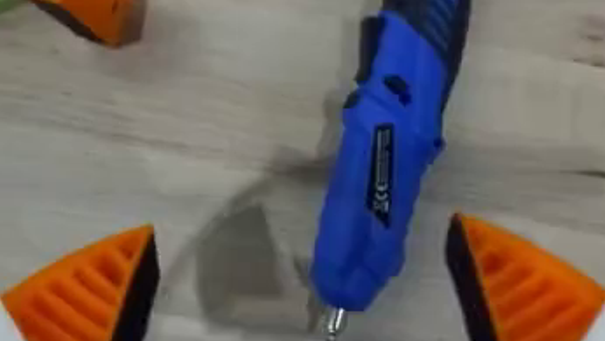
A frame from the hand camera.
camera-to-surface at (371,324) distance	0.36 meters
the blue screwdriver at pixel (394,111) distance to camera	0.32 meters
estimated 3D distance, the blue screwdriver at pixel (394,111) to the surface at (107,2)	0.15 meters
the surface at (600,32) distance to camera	0.37 meters
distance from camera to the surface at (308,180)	0.36 meters
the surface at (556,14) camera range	0.37 meters
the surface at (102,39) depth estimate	0.33 meters
